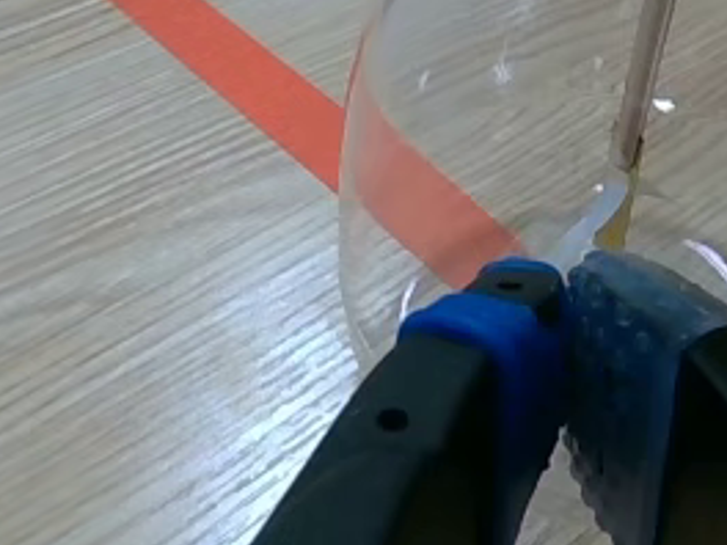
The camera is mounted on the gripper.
| camera range to the spot at pixel x=202, y=287 | 226 mm |
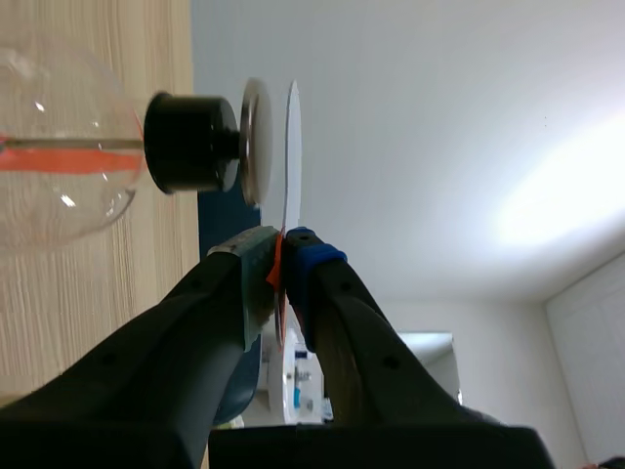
| camera range to the spot at pixel x=101, y=212 | 305 mm |
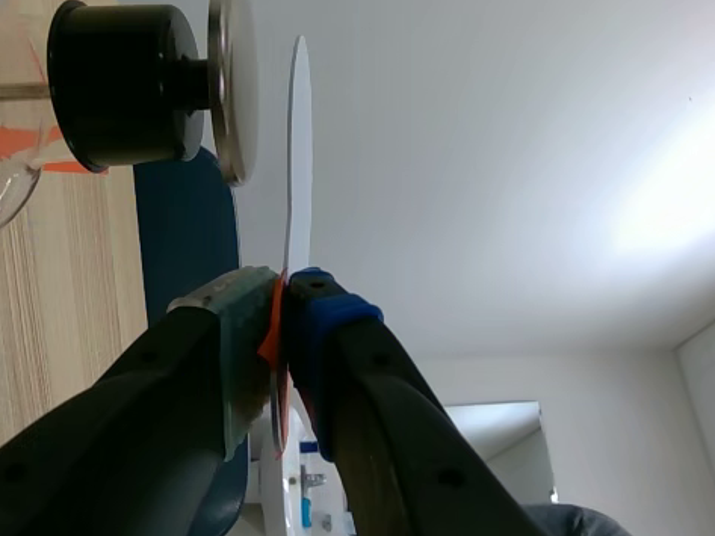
| camera range to the spot at pixel x=603, y=36 | 1232 mm |
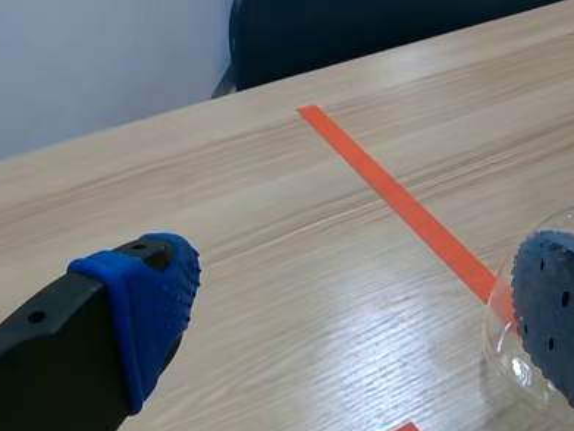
| camera range to the spot at pixel x=231, y=140 | 508 mm |
